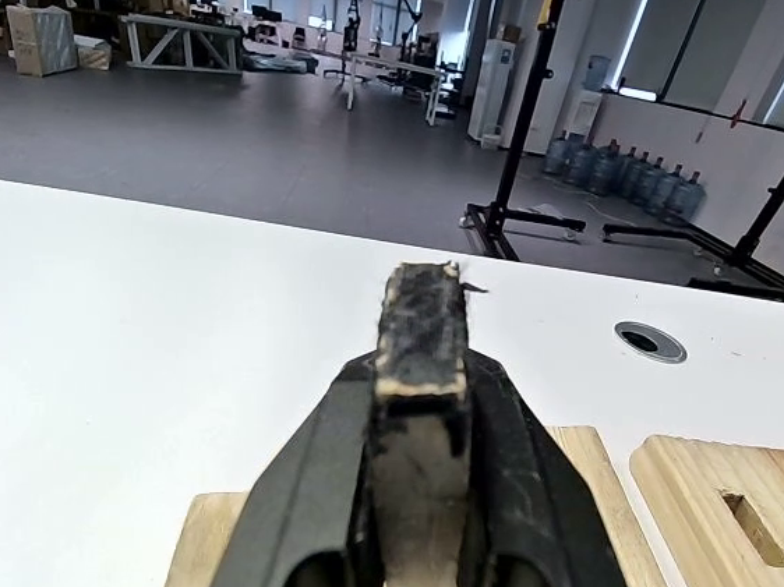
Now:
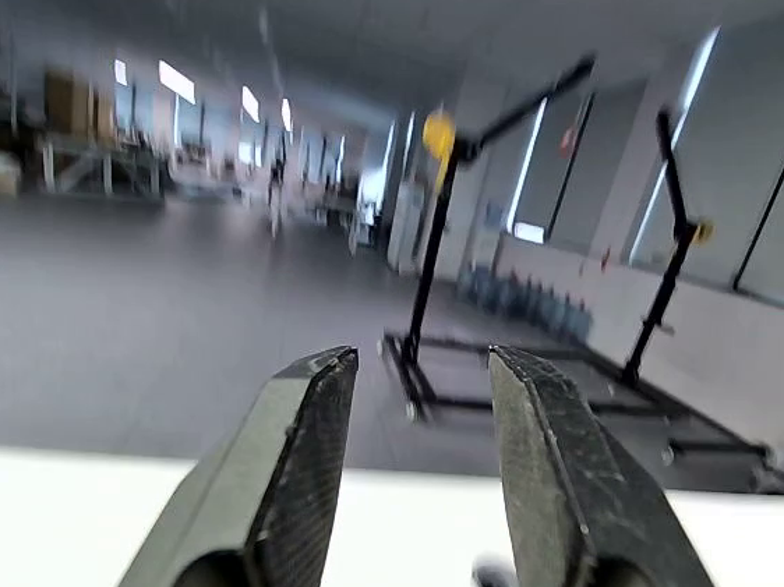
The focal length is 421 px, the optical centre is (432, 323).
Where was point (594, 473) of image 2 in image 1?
on the gripper
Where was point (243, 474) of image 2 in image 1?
on the gripper
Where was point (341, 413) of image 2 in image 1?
on the gripper
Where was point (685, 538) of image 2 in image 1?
on the gripper
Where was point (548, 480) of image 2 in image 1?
on the gripper
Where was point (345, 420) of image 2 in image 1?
on the gripper
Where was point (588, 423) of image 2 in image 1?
on the gripper
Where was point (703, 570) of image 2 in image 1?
on the gripper
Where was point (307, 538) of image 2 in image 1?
on the gripper
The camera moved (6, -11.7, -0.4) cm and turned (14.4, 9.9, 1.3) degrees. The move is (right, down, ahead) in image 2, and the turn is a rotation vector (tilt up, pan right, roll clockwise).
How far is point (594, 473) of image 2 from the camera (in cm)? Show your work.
In image 1: it moves with the camera, so can't triangulate
Depth by eye ≈ 5.8 cm
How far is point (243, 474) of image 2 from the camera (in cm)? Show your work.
In image 1: it moves with the camera, so can't triangulate
Depth by eye ≈ 5.8 cm
